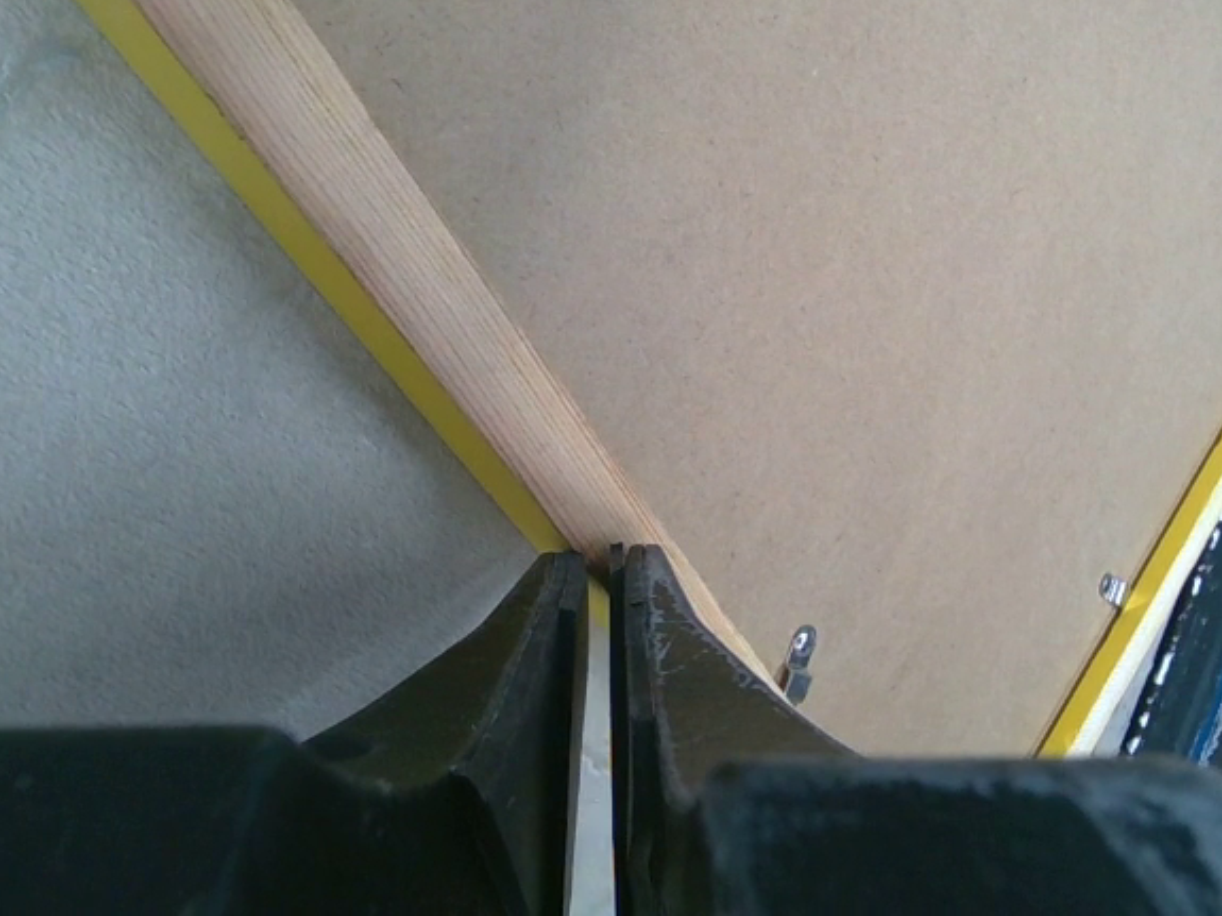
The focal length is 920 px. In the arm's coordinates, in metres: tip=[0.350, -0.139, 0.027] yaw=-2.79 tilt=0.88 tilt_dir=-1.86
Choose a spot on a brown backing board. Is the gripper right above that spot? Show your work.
Brown backing board: pixel (859, 160)
Spot straight below the gripper: (556, 545)
Error right in the picture ≈ 0.067 m
Error up in the picture ≈ 0.069 m
Picture right, in the arm's axes = (cos(yaw), sin(yaw)) = (cos(-2.79), sin(-2.79)) = (-0.939, -0.344)
Picture up, in the arm's axes = (-sin(yaw), cos(yaw)) = (0.344, -0.939)
Move = error right × picture right + error up × picture up = 0.067 × (-0.939, -0.344) + 0.069 × (0.344, -0.939) = (-0.039, -0.088) m
Goal = tip + move = (0.350, -0.139) + (-0.039, -0.088) = (0.311, -0.227) m
Length of the move = √((-0.039)² + (-0.088)²) = 0.096 m
Lined up (within 0.02 m)? 0.096 ≥ 0.02, so no
